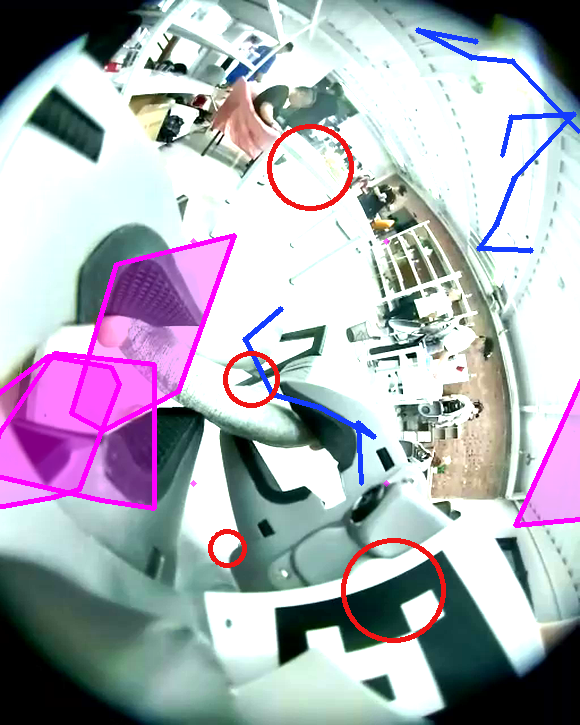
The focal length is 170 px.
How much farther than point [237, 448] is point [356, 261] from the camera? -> 2.98 m.
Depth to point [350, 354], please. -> 2.02 m.
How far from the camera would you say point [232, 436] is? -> 0.12 m.
